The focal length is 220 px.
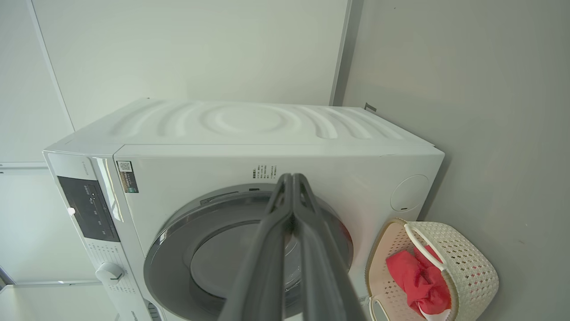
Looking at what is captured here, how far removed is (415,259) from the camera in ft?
1.524

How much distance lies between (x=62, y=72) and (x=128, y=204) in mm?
797

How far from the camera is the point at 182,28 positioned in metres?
0.747

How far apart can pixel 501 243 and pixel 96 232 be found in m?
0.700

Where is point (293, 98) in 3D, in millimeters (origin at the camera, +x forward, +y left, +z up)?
(935, -45, 262)

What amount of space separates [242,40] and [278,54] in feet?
0.473

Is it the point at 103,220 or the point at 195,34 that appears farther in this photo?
the point at 195,34

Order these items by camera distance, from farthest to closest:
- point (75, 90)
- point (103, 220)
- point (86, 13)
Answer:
point (75, 90), point (86, 13), point (103, 220)

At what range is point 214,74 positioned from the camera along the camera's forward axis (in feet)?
2.749

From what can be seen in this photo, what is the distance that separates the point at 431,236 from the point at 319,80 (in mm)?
714

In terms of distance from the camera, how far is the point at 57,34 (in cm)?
70.1

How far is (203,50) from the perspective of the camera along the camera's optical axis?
794 mm

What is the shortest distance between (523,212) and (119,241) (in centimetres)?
67.7

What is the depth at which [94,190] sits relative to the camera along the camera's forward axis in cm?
34.1

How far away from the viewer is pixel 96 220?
0.370 meters

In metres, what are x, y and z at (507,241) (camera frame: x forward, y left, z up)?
(0.338, -0.366, -0.133)

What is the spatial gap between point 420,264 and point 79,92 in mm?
1217

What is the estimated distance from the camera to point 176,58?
78.8 centimetres

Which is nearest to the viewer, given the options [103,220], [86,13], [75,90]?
[103,220]

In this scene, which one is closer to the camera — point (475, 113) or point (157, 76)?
point (475, 113)

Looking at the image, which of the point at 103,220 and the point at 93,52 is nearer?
the point at 103,220

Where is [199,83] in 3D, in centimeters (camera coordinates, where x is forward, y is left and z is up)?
(84.4, 32.3, 29.5)

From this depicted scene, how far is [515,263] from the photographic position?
32.3 cm
